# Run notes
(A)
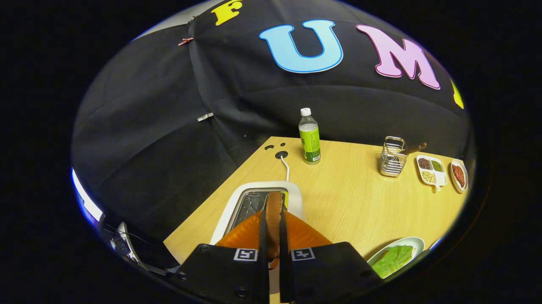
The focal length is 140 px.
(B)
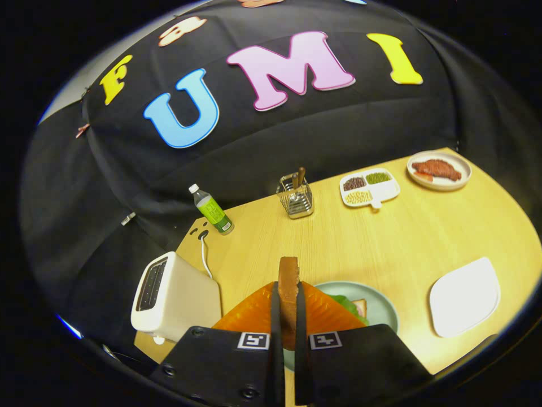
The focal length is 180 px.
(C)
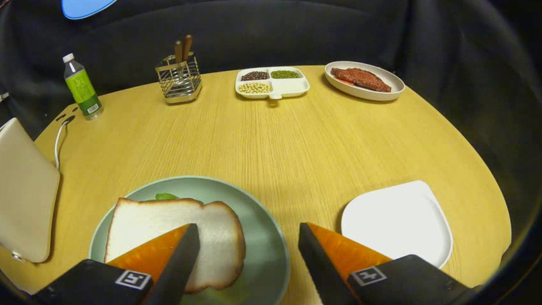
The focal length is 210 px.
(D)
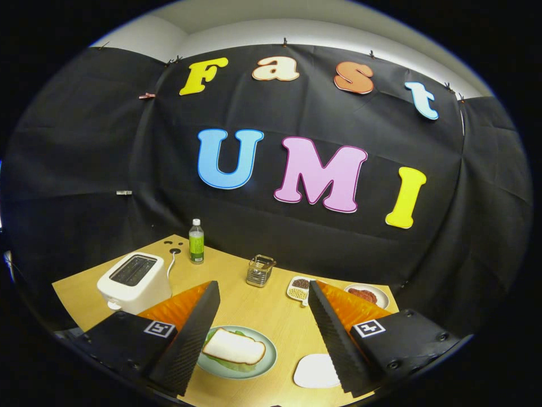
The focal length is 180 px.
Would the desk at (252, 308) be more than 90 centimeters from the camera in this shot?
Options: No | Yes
No
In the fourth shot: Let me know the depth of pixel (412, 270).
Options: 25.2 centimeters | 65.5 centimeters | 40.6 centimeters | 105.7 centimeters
65.5 centimeters
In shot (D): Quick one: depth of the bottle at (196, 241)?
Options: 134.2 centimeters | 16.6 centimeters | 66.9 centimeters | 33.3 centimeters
66.9 centimeters
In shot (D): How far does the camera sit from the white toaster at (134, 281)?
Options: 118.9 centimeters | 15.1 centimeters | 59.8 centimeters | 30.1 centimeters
30.1 centimeters
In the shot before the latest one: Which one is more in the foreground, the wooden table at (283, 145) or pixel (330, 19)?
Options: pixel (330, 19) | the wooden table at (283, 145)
the wooden table at (283, 145)
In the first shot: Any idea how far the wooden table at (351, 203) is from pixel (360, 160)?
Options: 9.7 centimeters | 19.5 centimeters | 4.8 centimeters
19.5 centimeters
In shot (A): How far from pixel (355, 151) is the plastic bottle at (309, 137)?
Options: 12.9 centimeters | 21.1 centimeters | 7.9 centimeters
21.1 centimeters
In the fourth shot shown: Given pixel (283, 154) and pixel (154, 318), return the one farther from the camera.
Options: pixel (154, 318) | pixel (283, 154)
pixel (283, 154)
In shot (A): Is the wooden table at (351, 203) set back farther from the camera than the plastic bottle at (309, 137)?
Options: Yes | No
No
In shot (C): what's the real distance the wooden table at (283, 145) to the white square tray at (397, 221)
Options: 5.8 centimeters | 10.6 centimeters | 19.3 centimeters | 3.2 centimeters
19.3 centimeters
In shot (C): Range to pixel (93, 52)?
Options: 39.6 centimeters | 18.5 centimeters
39.6 centimeters
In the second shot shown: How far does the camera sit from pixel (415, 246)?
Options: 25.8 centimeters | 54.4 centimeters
25.8 centimeters
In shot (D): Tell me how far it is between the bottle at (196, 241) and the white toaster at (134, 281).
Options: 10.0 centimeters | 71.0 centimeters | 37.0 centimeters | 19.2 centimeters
37.0 centimeters
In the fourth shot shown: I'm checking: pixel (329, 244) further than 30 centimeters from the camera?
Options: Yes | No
Yes
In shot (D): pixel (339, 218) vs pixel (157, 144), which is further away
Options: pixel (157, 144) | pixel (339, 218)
pixel (157, 144)
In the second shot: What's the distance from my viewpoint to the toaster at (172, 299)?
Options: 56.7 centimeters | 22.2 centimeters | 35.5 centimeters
22.2 centimeters
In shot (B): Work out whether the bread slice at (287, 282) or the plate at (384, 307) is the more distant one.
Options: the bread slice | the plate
the plate
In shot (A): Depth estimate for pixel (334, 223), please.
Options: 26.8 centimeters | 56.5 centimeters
26.8 centimeters
